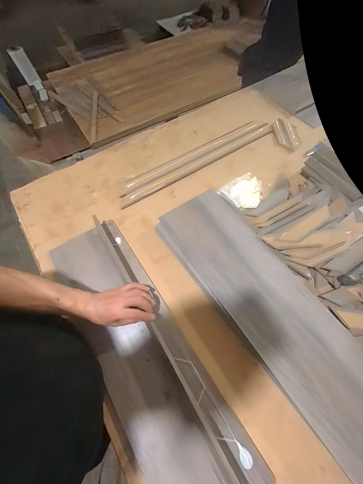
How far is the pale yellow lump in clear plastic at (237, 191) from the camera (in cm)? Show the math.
Edge pixels: (227, 183), (256, 207)
Real span ≈ 11.9 cm
Span in the image = sqrt((256 - 227)^2 + (207 - 183)^2) = 38 px
Focal length ≈ 190 px
Distance from the camera = focal length * real span / span in the image = 190 * 11.9 / 38 = 59.5 cm
